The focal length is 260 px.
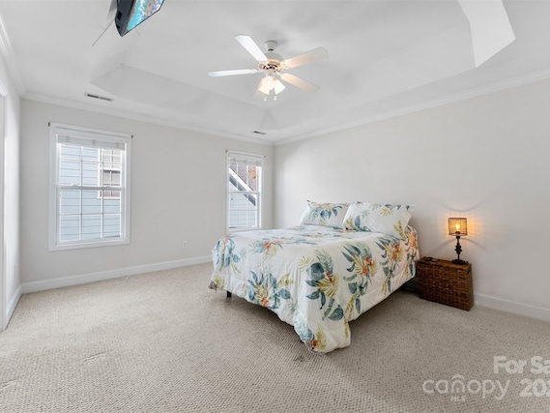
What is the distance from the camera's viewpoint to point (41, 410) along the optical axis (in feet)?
4.67

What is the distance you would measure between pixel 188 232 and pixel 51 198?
1.82 m

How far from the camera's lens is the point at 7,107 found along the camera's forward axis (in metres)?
2.45

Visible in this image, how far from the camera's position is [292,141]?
5.16 m

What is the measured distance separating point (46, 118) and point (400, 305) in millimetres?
4705

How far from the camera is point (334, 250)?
7.06 feet

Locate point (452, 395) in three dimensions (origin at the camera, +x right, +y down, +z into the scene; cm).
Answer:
(103, 109, 148)

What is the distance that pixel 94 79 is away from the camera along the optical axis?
9.67 feet

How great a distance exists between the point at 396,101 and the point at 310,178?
1965 millimetres

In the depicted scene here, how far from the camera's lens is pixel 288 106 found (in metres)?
4.10

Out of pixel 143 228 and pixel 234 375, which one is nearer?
pixel 234 375

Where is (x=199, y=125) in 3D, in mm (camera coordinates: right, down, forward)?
(-1237, -1342, 4389)

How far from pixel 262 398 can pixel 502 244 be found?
285 cm

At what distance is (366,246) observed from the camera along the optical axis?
2.42 meters

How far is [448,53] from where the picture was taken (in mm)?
2425

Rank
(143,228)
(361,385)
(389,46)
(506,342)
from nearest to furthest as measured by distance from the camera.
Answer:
1. (361,385)
2. (506,342)
3. (389,46)
4. (143,228)

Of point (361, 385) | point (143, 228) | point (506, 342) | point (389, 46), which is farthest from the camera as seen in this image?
point (143, 228)

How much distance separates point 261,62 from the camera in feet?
7.61

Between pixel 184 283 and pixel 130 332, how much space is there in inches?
49.6

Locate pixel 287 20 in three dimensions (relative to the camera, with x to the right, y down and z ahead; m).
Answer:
(0.11, -1.56, 2.20)

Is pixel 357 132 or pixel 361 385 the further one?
pixel 357 132

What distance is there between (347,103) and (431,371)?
2.94 m
